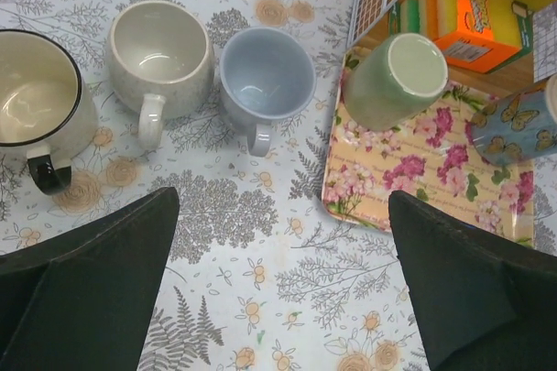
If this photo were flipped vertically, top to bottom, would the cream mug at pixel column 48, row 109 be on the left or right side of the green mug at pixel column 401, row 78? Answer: Left.
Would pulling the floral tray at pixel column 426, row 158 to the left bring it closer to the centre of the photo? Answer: Yes.
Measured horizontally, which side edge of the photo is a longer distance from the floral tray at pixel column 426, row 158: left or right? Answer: Left.
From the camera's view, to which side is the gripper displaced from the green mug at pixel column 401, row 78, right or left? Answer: Left.
